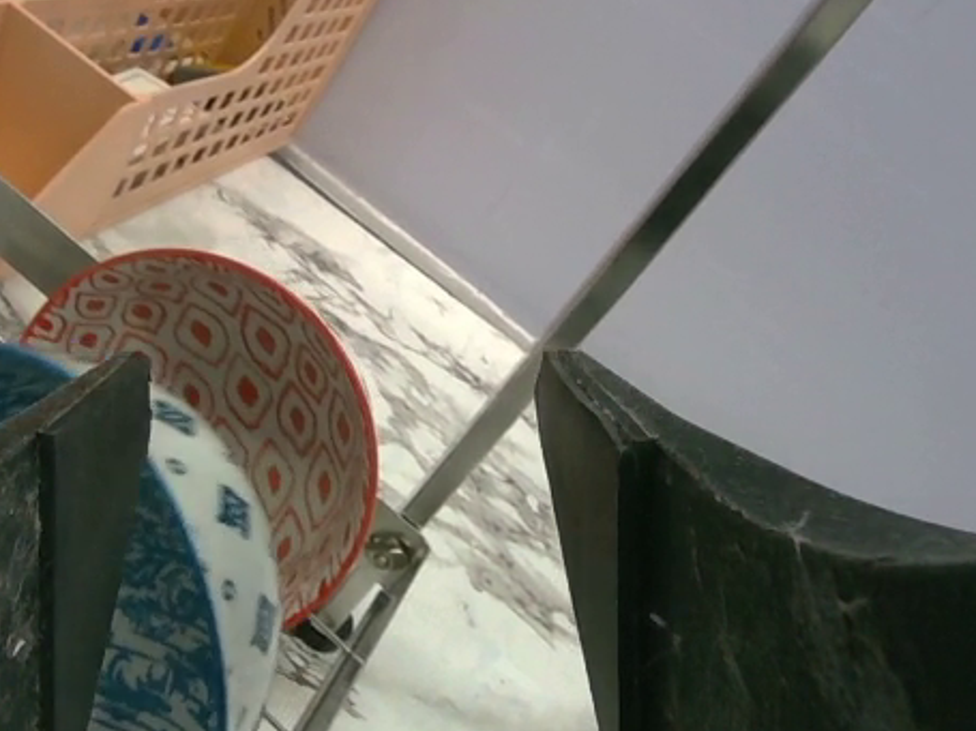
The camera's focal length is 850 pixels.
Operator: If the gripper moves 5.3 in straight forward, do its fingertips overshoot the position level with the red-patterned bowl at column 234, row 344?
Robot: yes
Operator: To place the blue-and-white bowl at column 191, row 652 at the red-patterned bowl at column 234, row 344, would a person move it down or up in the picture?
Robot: up
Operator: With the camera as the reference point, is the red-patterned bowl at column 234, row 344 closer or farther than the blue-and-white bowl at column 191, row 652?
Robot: farther
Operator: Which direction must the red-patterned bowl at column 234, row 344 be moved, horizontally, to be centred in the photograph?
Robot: right
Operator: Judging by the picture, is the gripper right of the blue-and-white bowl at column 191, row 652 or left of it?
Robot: right
